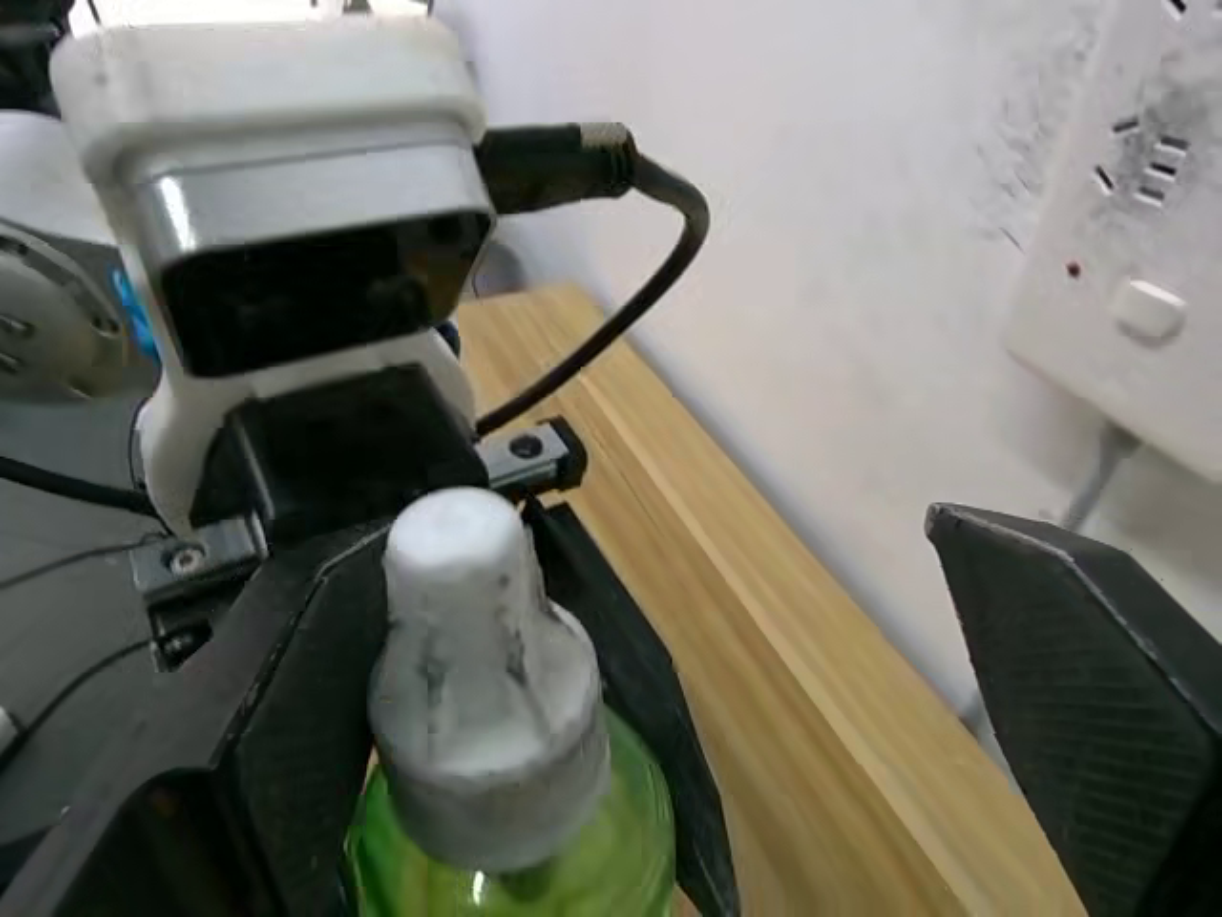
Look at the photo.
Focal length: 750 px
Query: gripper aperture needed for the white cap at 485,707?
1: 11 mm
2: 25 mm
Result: 2
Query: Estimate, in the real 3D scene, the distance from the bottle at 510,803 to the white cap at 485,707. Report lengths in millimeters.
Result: 11 mm.
